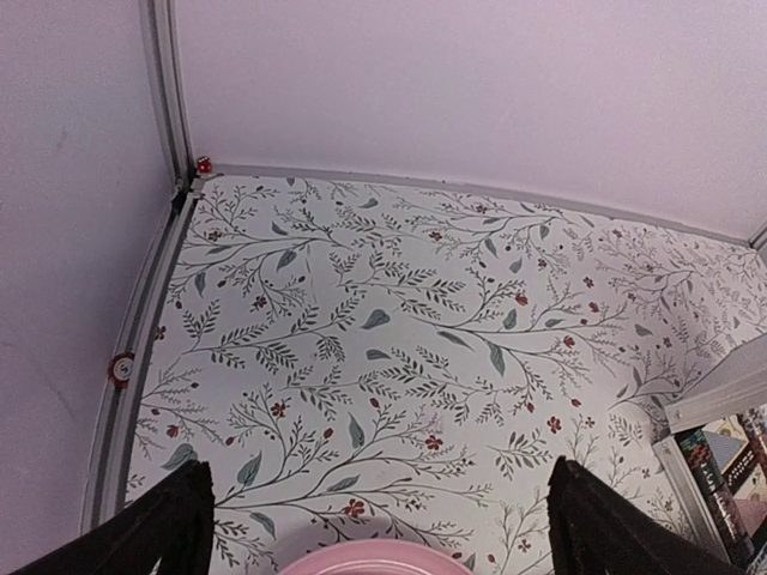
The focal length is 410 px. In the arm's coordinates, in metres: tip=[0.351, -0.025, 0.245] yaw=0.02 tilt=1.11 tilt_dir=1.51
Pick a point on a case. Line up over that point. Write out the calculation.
Case: pixel (719, 389)
Going straight down, the gripper lands at: (331, 529)
Error right in the image ≈ 0.337 m
Error up in the image ≈ 0.074 m
Image right, in the arm's axes = (cos(yaw), sin(yaw)) = (cos(0.02), sin(0.02)) = (1.000, 0.020)
Image up, in the arm's axes = (-sin(yaw), cos(yaw)) = (-0.020, 1.000)
Move = error right × image right + error up × image up = 0.337 × (1.000, 0.020) + 0.074 × (-0.020, 1.000) = (0.336, 0.081) m
Target = tip + move = (0.351, -0.025) + (0.336, 0.081) = (0.687, 0.056) m
Length of the move = √(0.336² + 0.081²) = 0.346 m
Lined up before moving (within 0.02 m)? 0.346 ≥ 0.02, so no
